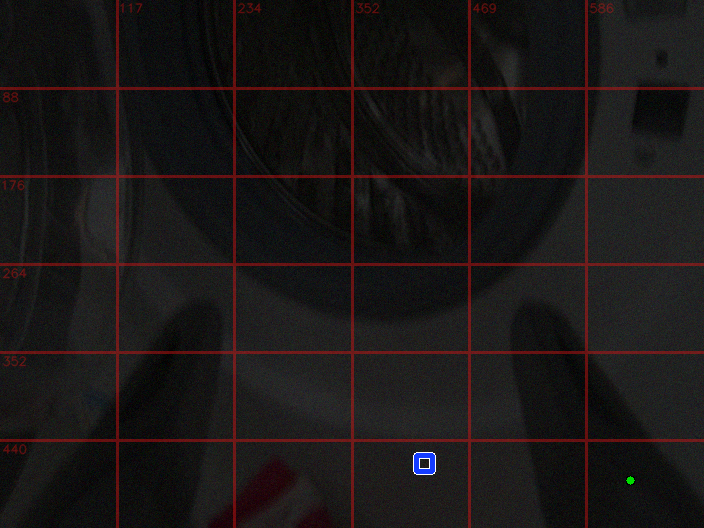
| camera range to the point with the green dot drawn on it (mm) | 72 |
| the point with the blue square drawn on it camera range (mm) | 484 |
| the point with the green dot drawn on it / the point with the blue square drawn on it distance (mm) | 426 |
